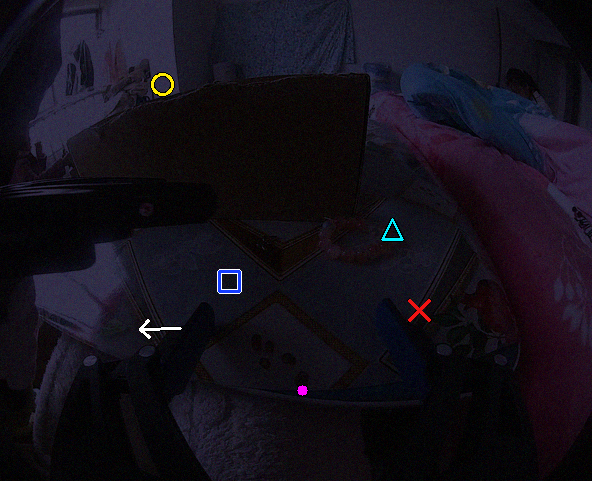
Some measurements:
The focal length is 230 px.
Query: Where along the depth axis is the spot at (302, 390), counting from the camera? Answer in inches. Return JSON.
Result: {"estimate_in": 3.6}
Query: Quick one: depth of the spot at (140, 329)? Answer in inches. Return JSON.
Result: {"estimate_in": 4.4}
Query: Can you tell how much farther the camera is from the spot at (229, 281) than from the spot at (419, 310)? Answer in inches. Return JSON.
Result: {"estimate_in": 1.0}
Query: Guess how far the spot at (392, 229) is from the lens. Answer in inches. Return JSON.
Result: {"estimate_in": 6.6}
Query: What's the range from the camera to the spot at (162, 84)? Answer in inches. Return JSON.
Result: {"estimate_in": 51.0}
